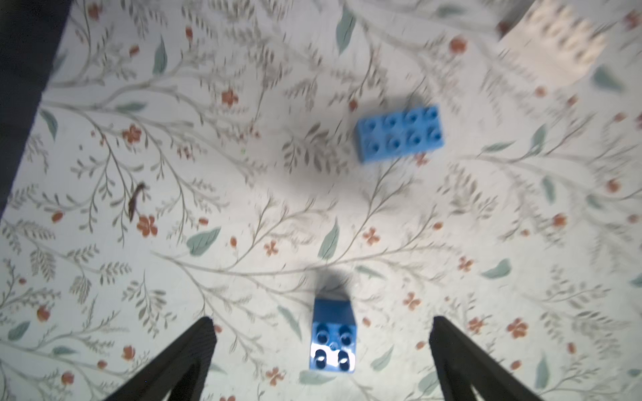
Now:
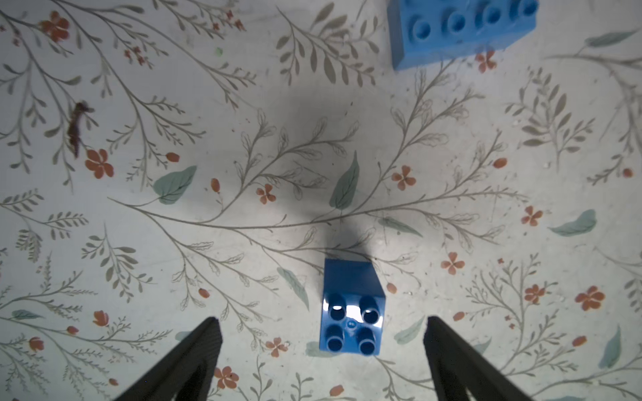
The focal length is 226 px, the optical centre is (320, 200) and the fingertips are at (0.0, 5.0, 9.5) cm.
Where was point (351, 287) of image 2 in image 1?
[333, 319]
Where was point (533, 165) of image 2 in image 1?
[460, 228]
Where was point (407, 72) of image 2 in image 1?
[369, 165]
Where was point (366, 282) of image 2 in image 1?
[345, 316]
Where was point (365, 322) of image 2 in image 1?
[343, 345]
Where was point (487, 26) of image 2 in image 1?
[414, 145]
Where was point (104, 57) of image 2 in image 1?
[162, 153]
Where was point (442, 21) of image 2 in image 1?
[386, 142]
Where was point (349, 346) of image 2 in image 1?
[331, 365]
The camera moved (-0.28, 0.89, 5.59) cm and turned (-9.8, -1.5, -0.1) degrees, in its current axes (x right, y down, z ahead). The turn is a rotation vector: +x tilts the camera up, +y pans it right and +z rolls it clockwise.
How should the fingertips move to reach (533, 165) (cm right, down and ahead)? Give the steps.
Match in image 1: (460, 228)
Lens distortion: small
Corrected for the turn = (460, 228) rotated by (9.8, 1.5, 0.1) degrees = (467, 190)
Shift in x = 467 − 533 = -66 px
Pixels from centre = 467 − 320 = 147 px
Depth = (focal length × move right − pixels from centre × move ahead) ÷ shift = (226 × (-0.28) − 147 × 5.59) ÷ (-66) = (-63.28 − 821.73) ÷ (-66) = -885.01 ÷ (-66) = 13.4 cm
Right of the camera ≈ 12.7 cm
Down from the camera ≈ -1.9 cm
Offset = (right, down, depth) − fingertips = (12.7, -1.9, 13.4) − (0.0, 5.0, 9.5) = (12.7, -6.9, 3.9) cm
Between the fingers? no
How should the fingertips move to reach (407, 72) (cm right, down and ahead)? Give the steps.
Match in image 1: (369, 165)
Lens distortion: small, but non-square pixels can throw off triangulation
Depth by eye ≈ 13.1 cm
Right of the camera ≈ 5.0 cm
Down from the camera ≈ -7.0 cm
Offset = (right, down, depth) − fingertips = (5.0, -7.0, 13.1) − (0.0, 5.0, 9.5) = (5.0, -12.0, 3.6) cm
Between the fingers? no
